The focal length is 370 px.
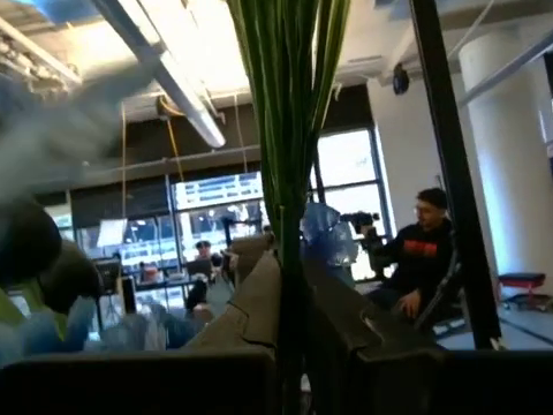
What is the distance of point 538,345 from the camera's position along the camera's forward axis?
9.290 ft

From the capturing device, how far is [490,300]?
662 mm

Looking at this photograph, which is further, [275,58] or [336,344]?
[275,58]

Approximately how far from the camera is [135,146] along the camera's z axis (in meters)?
4.54

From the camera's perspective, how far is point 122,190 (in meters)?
4.50

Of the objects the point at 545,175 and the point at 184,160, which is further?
the point at 184,160

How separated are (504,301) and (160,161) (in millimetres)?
4071

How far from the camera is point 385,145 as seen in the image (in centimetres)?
437.0

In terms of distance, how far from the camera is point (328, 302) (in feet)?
0.25

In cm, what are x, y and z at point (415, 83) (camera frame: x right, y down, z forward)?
(159.1, -142.8, 438.5)

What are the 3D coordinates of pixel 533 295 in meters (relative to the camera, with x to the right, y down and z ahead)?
(2.552, 0.876, 3.812)

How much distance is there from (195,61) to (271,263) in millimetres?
3700

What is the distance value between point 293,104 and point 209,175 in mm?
4485

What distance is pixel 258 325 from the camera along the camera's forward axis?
2.58 inches

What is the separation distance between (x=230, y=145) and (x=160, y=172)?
0.92m

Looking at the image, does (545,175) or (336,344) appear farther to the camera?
(545,175)

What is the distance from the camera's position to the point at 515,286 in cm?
389.5

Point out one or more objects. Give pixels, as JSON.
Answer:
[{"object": "bundled green stems", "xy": [287, 247]}]
